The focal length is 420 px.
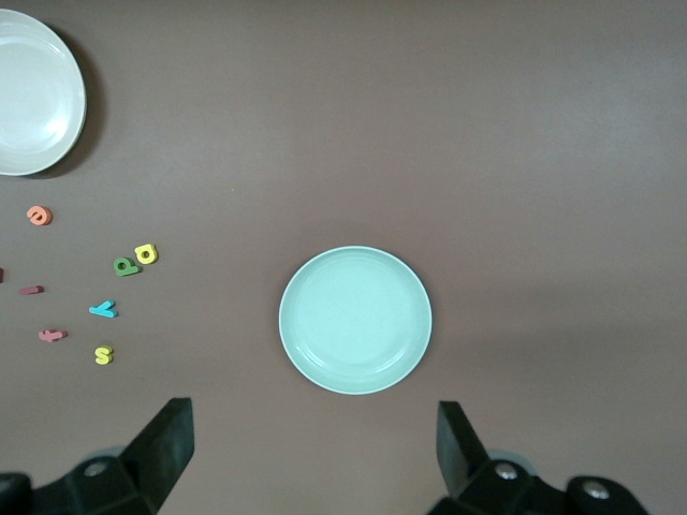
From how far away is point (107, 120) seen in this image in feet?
1.770

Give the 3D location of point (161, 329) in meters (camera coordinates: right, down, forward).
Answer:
(-0.256, 0.098, 0.575)

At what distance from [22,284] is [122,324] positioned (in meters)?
0.151

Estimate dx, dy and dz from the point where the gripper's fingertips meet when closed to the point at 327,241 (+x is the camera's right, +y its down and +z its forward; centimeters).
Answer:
(-1.3, -8.3, 38.5)

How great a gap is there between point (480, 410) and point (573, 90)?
433 mm

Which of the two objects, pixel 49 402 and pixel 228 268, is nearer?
pixel 228 268

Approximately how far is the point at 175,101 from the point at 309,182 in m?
0.202

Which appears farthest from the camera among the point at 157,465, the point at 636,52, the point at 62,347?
the point at 62,347

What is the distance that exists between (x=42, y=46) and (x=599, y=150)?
715 mm

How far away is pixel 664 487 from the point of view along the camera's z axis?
569 mm

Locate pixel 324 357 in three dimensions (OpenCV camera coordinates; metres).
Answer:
(-0.029, 0.134, 0.564)

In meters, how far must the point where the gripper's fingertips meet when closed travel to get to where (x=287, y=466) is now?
0.497

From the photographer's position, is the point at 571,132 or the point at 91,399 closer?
the point at 571,132

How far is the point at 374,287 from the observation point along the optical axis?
0.549 meters

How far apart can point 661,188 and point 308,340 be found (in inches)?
19.46

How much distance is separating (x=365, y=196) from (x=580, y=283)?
0.303 metres

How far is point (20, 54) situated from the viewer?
20.70 inches

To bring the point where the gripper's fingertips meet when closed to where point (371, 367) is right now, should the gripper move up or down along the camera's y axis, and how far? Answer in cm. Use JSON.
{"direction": "down", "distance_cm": 8.7}

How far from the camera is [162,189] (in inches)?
21.60

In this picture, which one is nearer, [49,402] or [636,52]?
[636,52]

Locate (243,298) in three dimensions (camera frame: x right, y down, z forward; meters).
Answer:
(-0.140, 0.054, 0.564)

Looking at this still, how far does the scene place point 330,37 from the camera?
0.514 m

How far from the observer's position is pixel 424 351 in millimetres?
537

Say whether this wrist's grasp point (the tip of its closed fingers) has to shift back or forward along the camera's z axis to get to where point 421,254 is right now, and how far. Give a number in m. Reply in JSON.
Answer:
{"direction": "forward", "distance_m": 0.381}

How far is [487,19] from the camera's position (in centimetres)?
50.4

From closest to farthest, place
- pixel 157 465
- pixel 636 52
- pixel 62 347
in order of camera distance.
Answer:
pixel 157 465 < pixel 636 52 < pixel 62 347

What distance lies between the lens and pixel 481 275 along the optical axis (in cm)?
54.5
